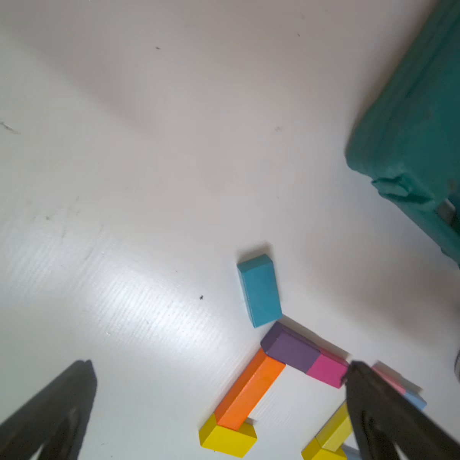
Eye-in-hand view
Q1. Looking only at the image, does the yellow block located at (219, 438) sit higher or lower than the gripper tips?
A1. In the image, the yellow block located at (219, 438) appears lower than the gripper tips.

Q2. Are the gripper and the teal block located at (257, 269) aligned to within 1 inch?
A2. no

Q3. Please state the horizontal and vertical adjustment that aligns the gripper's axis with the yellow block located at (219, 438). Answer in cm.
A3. It's 0.1 centimetres left and 22.1 centimetres down in the gripper's frame.

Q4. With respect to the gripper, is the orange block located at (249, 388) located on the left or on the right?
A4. Going by the photo, right.

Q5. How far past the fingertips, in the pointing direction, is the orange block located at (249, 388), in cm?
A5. Approx. 10.3 centimetres.

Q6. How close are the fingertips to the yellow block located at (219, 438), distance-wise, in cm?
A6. Estimated at 23.7 centimetres.

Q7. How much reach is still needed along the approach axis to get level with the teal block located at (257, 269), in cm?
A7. 11.9 centimetres forward.

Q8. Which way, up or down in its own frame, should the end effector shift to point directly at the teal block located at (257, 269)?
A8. In gripper coordinates, pointing straight at the teal block located at (257, 269) requires the gripper to move down.

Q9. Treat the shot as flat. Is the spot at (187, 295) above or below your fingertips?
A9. In the shot, the spot at (187, 295) is above the fingertips.

